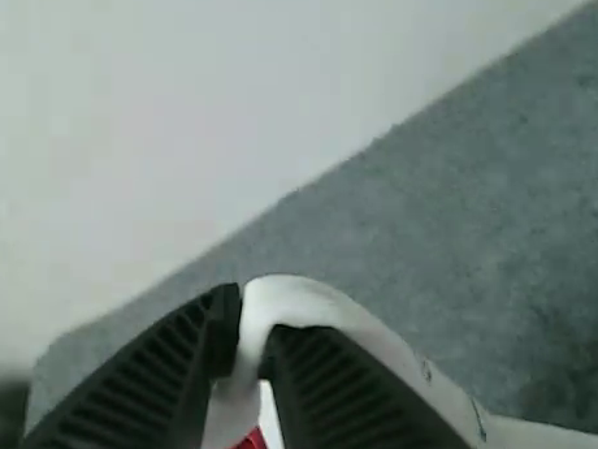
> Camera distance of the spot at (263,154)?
60.7 centimeters, roughly.
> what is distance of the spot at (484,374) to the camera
I'd estimate 40.4 centimeters.
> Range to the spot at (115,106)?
54.0 centimeters, roughly.
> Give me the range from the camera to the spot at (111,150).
It's about 56.8 centimeters away.
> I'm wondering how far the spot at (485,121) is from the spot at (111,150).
I'd say 35.7 centimeters.
